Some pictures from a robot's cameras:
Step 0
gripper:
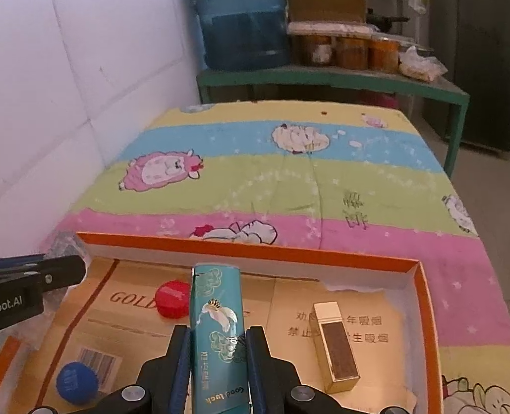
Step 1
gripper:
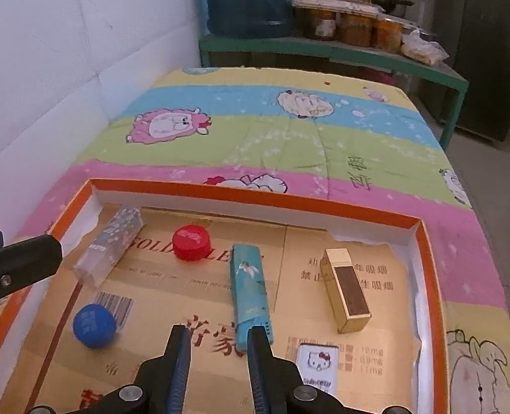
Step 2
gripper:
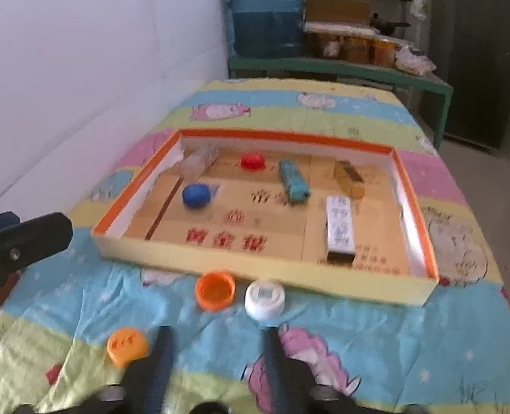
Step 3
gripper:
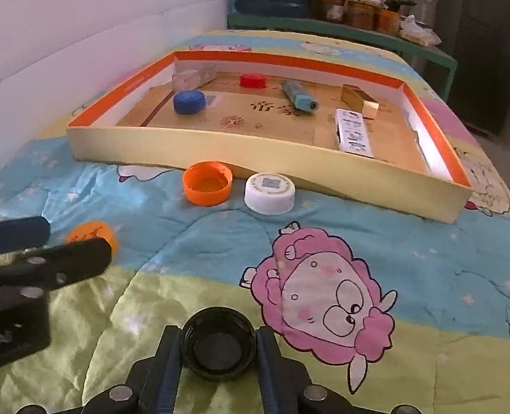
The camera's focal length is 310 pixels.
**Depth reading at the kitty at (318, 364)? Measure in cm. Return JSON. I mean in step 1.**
{"estimate_cm": 16.0}

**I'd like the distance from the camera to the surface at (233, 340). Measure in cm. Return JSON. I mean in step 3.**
{"estimate_cm": 11.3}

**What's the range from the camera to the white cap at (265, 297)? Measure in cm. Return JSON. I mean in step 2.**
{"estimate_cm": 22.0}

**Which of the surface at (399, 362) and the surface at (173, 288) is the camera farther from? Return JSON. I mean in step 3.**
{"estimate": "surface at (173, 288)"}

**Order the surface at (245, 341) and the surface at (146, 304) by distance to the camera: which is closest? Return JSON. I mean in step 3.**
{"estimate": "surface at (245, 341)"}

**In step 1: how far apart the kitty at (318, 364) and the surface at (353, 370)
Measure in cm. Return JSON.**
{"estimate_cm": 2.9}

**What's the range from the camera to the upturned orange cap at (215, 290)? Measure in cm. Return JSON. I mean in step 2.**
{"estimate_cm": 23.7}

